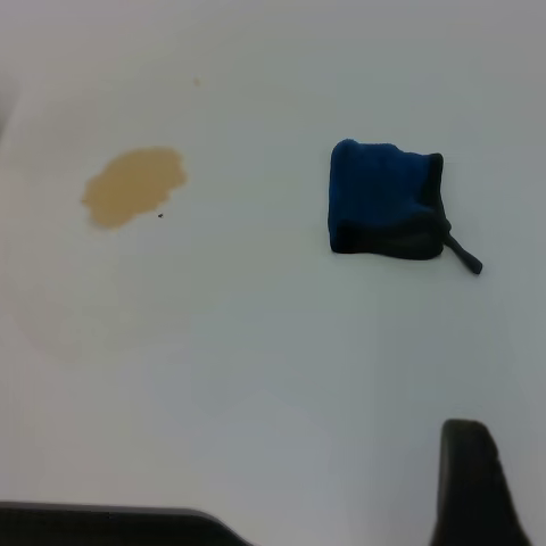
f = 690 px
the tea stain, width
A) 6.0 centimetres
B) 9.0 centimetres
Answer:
B) 9.0 centimetres
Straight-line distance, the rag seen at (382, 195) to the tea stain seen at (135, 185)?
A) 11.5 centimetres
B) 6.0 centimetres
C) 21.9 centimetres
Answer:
C) 21.9 centimetres
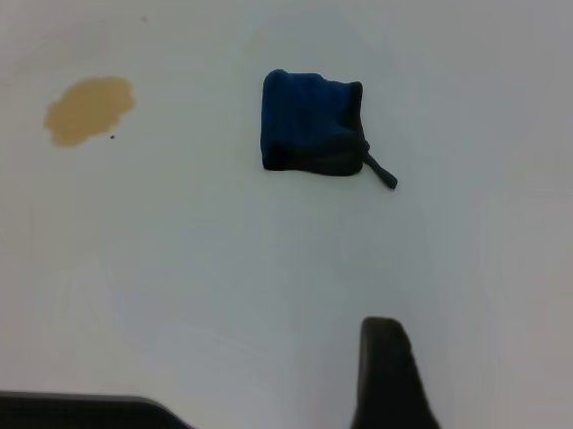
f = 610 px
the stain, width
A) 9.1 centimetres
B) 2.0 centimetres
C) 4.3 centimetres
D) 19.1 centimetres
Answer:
A) 9.1 centimetres
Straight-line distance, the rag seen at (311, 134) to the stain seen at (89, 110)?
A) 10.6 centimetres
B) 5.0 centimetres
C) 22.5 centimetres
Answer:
C) 22.5 centimetres
